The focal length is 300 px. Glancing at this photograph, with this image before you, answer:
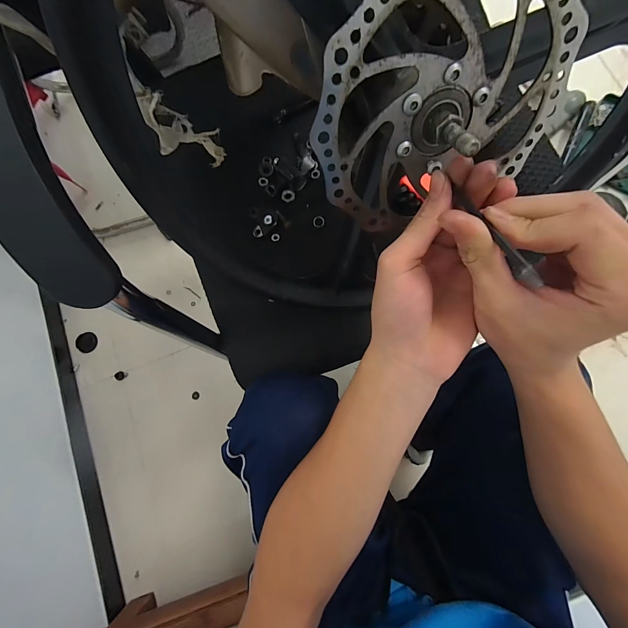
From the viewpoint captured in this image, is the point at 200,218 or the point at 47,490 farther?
the point at 47,490

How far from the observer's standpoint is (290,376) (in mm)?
352

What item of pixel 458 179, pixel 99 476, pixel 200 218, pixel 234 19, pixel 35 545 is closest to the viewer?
pixel 458 179

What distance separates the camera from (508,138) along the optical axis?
0.366 metres

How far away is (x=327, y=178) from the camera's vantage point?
0.194 metres

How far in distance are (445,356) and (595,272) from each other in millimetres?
86

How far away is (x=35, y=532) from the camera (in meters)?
0.535

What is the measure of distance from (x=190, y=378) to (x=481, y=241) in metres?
0.819

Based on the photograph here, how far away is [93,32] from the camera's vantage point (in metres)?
0.156

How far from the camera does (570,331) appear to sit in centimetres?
15.1

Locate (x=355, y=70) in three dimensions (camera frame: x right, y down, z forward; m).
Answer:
(0.021, -0.124, 0.153)

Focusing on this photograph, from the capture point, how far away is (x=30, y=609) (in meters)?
0.527

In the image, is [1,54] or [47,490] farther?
[47,490]

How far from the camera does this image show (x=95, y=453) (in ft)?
2.499

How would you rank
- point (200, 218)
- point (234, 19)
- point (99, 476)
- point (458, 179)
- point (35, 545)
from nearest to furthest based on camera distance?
point (458, 179) → point (234, 19) → point (200, 218) → point (35, 545) → point (99, 476)

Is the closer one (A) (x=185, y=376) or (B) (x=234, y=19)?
(B) (x=234, y=19)

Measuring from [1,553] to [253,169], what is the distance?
2.266 feet

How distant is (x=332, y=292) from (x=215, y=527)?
0.825 meters

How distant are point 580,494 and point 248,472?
27.3cm

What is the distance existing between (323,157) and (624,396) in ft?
3.229

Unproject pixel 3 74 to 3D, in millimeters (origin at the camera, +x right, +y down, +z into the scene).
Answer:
(-180, -139, 175)

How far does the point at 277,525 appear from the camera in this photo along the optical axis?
251 mm

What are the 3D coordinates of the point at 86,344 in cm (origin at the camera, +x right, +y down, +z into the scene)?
(-61.2, 8.1, 81.5)
